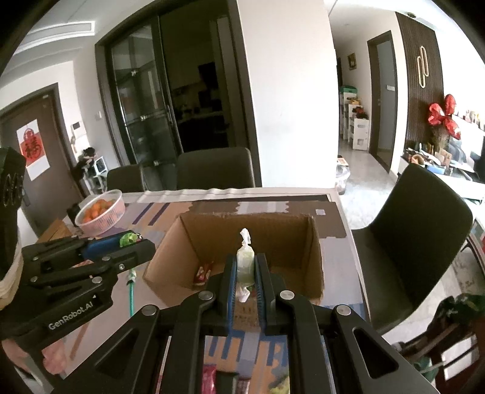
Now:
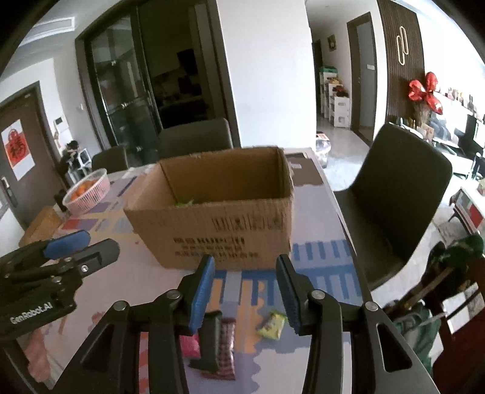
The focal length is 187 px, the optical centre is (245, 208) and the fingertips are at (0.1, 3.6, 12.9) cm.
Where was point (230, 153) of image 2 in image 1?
[257, 217]
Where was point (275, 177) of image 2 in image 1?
[302, 241]
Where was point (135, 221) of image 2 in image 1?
[155, 289]
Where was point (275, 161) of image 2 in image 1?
[304, 229]
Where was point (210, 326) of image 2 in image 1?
[228, 383]
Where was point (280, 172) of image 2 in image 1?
[309, 239]
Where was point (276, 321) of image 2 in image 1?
[287, 382]
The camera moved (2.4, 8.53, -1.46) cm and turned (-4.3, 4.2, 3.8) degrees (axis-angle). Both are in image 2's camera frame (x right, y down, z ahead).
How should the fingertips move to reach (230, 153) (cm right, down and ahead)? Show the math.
In image 1: (257, 217)
Lens distortion: small
With the camera's turn undone = (257, 217) rotated by (4.3, -4.2, -3.8) degrees = (243, 203)
Shift in y = 203 - 153 = 50 px
Pixels from centre = 203 - 208 = -5 px
Depth = (focal length · move down - pixels from centre · move ahead) / shift = (187 · 8.53 - (-5) · (-1.46)) / 50 = (1595.11 - 7.3) / 50 = 1587.81 / 50 = 31.8 cm
Right of the camera ≈ -2.6 cm
Down from the camera ≈ -9.6 cm
Offset = (right, down, depth) - fingertips = (-2.6, -9.6, 31.8) - (0.1, 3.6, 12.9) = (-2.7, -13.2, 18.9) cm
Would the fingertips close on that exact spot? no
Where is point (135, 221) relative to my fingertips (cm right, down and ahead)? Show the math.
In image 1: (155, 289)
Lens distortion: too large to triangulate
Depth ≈ 23.4 cm
Right of the camera ≈ -15.7 cm
Down from the camera ≈ 1.8 cm
Offset = (right, down, depth) - fingertips = (-15.7, 1.8, 23.4) - (0.1, 3.6, 12.9) = (-15.8, -1.8, 10.5) cm
Would the fingertips close on that exact spot? no
